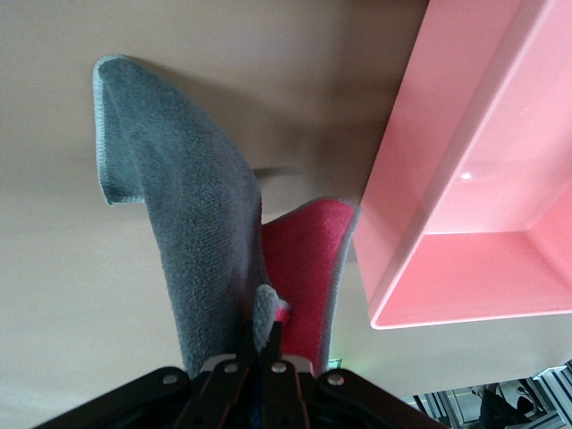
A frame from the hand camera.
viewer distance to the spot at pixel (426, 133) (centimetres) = 21.1
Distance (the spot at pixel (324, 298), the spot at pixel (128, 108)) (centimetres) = 15.6
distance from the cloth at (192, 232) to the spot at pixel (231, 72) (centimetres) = 12.0
